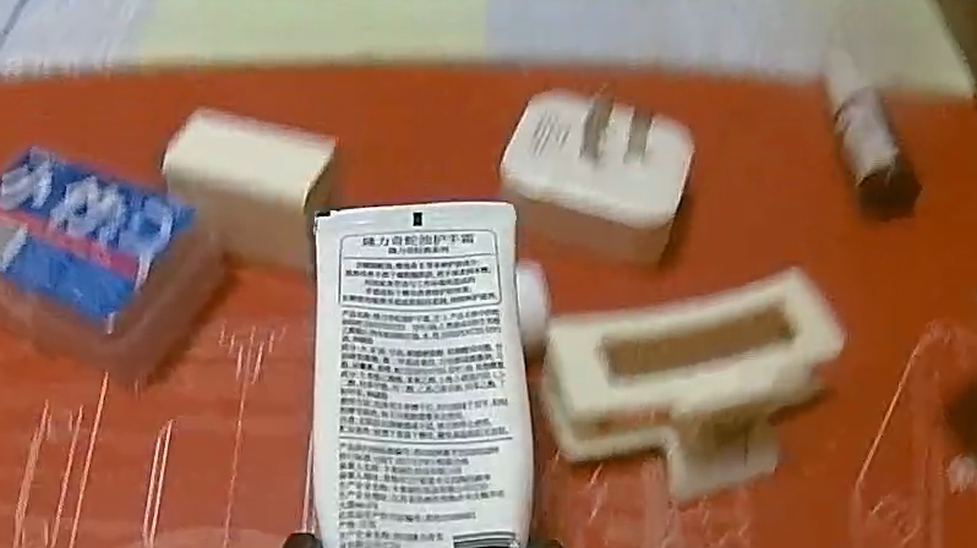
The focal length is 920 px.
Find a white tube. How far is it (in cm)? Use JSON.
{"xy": [421, 368], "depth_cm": 16.9}
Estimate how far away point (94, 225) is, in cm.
26.7
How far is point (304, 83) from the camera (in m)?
0.351
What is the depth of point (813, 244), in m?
0.304
